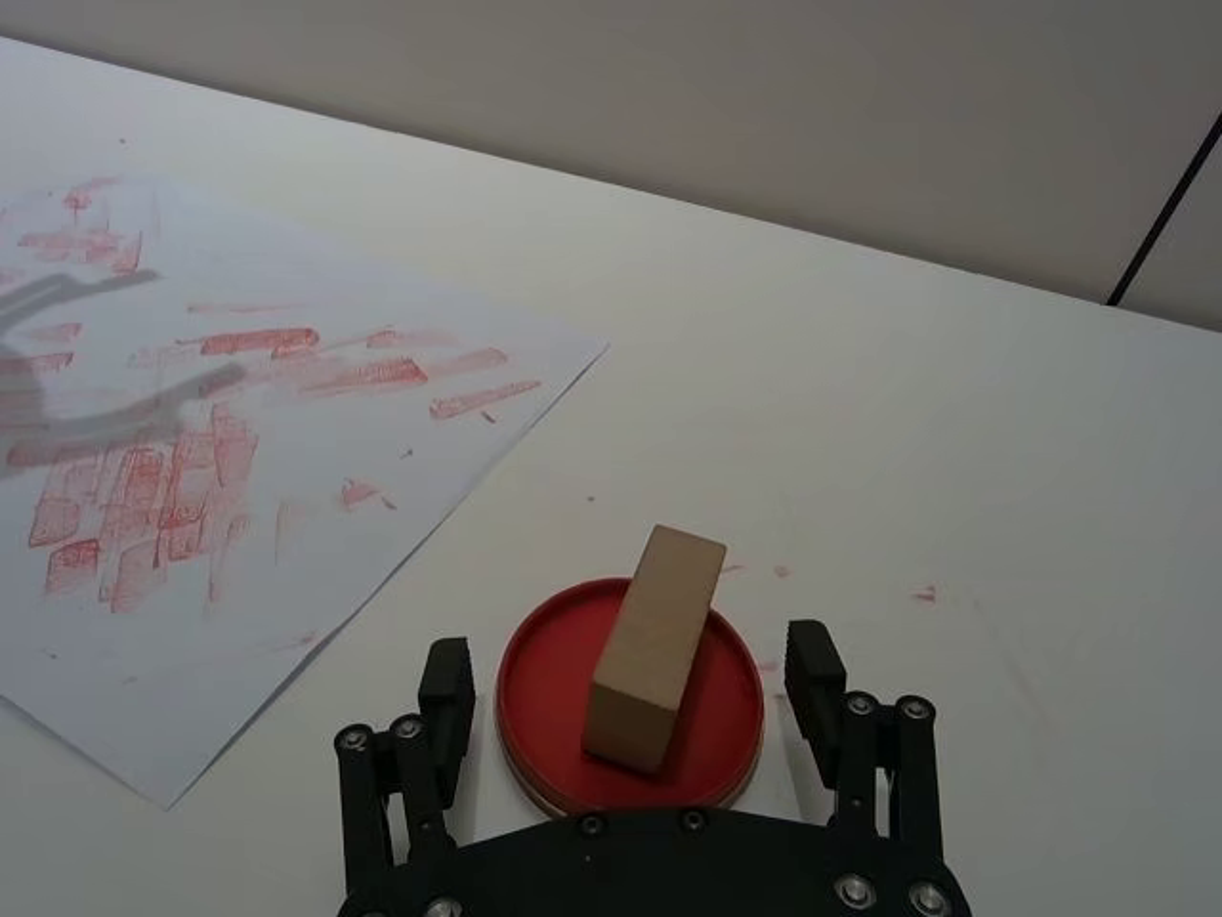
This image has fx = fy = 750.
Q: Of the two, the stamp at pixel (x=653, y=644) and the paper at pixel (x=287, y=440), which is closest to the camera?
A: The stamp.
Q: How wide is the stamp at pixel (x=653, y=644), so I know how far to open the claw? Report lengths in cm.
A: 1.8 cm.
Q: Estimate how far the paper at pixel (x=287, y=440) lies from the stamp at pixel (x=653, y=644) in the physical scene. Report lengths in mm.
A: 152 mm.
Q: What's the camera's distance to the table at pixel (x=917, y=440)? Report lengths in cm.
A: 27.4 cm.
